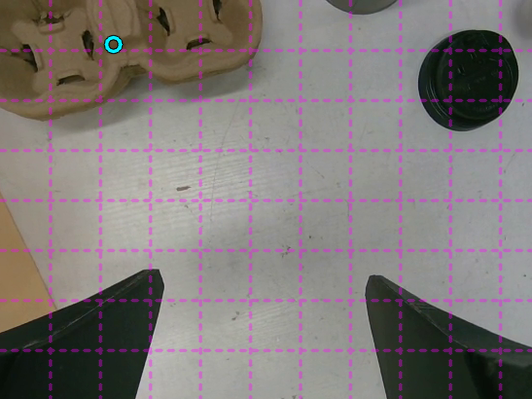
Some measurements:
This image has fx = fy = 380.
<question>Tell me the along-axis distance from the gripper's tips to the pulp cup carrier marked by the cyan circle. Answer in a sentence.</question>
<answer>The gripper's remaining advance to be level with the pulp cup carrier marked by the cyan circle is 202 millimeters.</answer>
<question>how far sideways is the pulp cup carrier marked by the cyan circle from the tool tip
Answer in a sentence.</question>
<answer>Centering the tool tip on the pulp cup carrier marked by the cyan circle calls for a sideways translation of 117 millimeters to the left.</answer>
